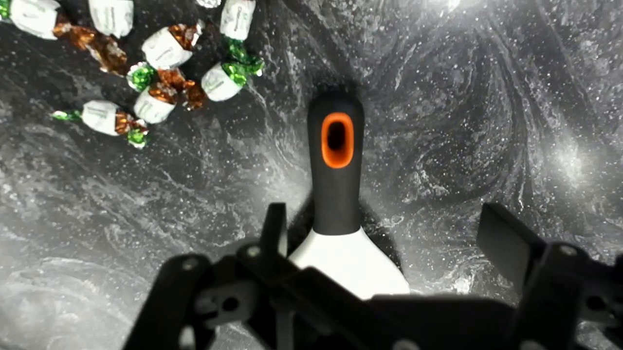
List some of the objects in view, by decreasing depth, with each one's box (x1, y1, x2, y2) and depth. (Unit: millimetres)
black and white scoop: [289, 93, 410, 299], 267 mm
wrapped candy: [52, 100, 148, 149], 220 mm
wrapped candy: [134, 69, 206, 123], 215 mm
wrapped candy: [202, 60, 263, 102], 211 mm
wrapped candy: [142, 20, 205, 70], 200 mm
wrapped candy: [220, 0, 256, 41], 191 mm
wrapped candy: [0, 0, 127, 76], 190 mm

